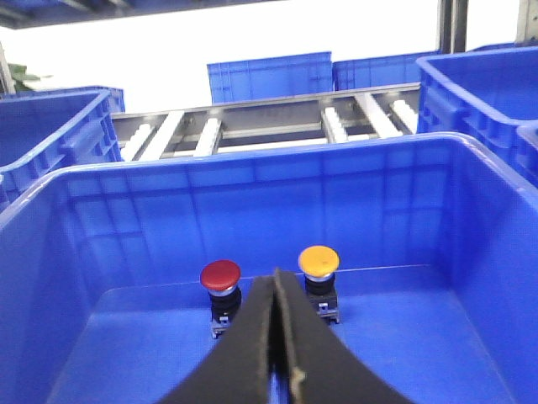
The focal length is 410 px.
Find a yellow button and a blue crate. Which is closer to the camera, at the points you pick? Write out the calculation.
Yellow button: at (318, 260), depth ~ 39.5 cm
Blue crate: at (296, 75), depth ~ 145.7 cm
Depths: 39.5 < 145.7
Closer to the camera: yellow button
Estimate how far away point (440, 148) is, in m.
0.417
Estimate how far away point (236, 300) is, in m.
0.410
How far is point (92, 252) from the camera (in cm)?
47.3
